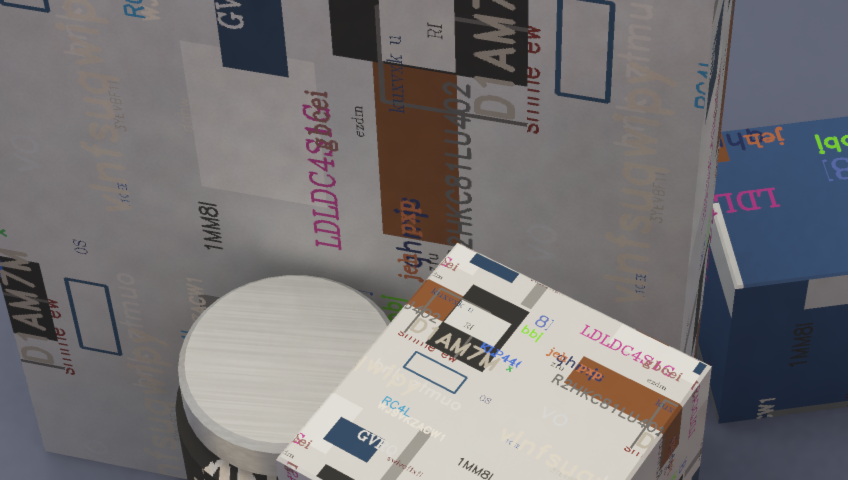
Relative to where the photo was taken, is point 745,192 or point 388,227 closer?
point 388,227

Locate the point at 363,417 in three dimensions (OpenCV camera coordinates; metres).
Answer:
(-0.014, 0.040, 0.515)

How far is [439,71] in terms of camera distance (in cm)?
57.4

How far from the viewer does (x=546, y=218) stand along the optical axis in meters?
0.607

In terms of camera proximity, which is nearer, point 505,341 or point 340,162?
point 505,341

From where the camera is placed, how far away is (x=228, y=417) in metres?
0.612

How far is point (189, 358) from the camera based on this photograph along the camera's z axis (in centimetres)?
62.5

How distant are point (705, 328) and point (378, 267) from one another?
0.163m

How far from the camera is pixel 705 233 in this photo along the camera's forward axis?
25.96 inches

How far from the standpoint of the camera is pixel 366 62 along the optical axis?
0.578 m

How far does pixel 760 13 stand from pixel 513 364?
39.7 centimetres

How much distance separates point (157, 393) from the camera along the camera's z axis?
71.8cm

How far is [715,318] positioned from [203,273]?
0.179 meters

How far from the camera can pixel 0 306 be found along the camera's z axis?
80.2 cm

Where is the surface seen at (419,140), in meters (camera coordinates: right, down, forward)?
(-0.001, -0.026, 0.596)

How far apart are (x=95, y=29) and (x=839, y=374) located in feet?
0.946

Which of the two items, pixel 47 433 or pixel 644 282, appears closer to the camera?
pixel 644 282
